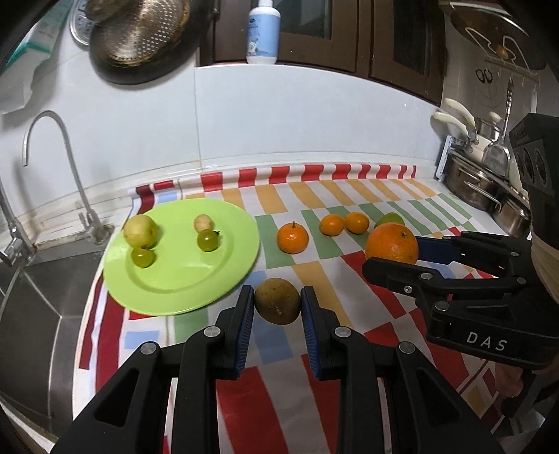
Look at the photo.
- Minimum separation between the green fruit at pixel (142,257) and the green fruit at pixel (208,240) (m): 0.06
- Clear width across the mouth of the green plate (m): 0.20
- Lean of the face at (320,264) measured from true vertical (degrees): 90
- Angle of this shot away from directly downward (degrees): 53
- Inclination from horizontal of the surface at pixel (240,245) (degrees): 18
